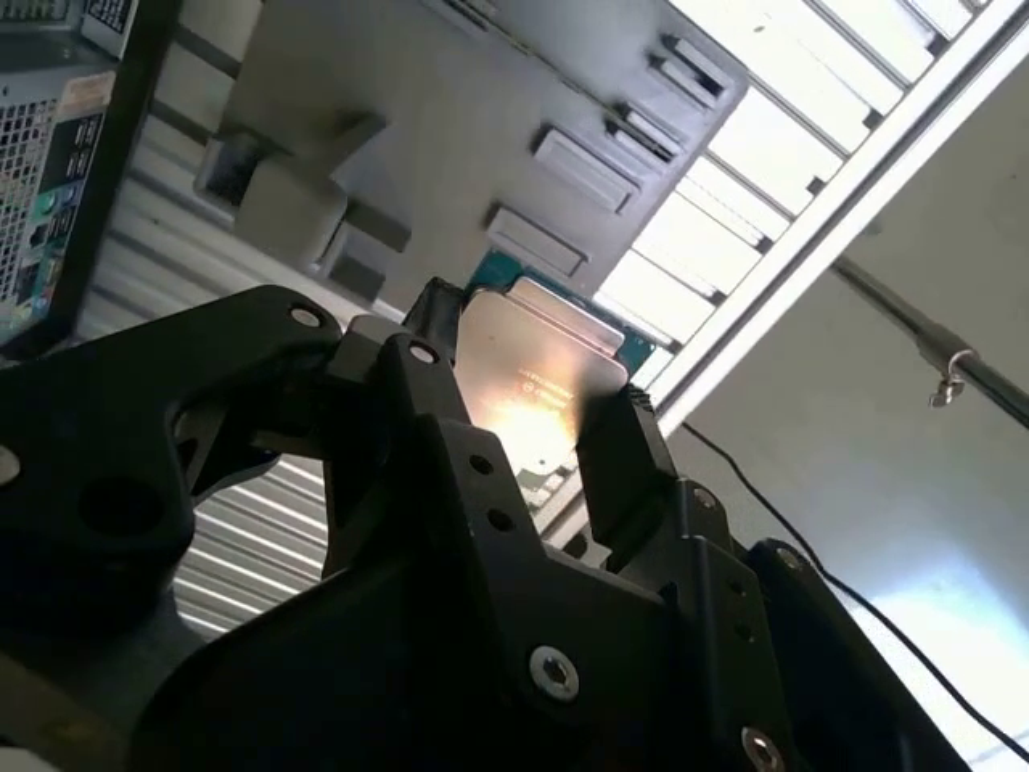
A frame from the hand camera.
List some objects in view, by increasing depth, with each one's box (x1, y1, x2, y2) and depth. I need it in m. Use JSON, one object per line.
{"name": "black desktop computer", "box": [0, 0, 177, 359], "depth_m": 0.274}
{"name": "gray plastic panel", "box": [222, 0, 748, 307], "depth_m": 0.321}
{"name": "black metal pole", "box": [833, 256, 1029, 429], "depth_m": 0.515}

